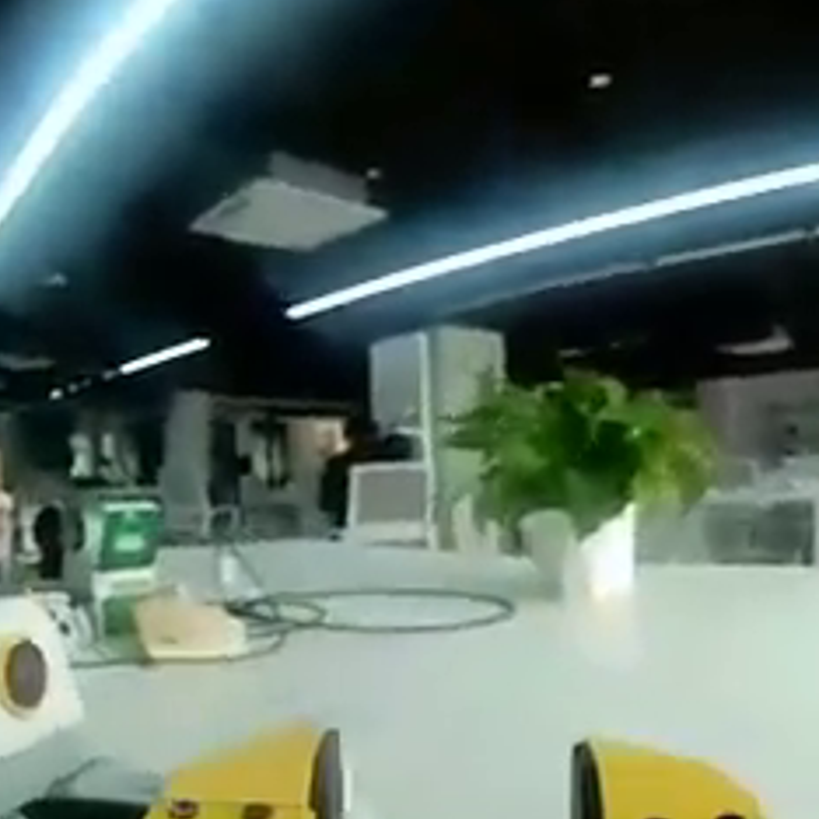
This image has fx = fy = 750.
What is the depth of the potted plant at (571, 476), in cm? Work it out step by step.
Actual span ≈ 25.6 cm
Opposite edges: (520, 528), (656, 392)
Span in pixels = sqrt((656 - 520)^2 + (528 - 392)^2) = 192 px
Depth = focal length * actual span / span in pixels = 750 * 25.6 / 192 = 100.0 cm
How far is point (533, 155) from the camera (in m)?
3.692
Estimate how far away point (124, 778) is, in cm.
21.1
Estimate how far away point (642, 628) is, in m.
0.803
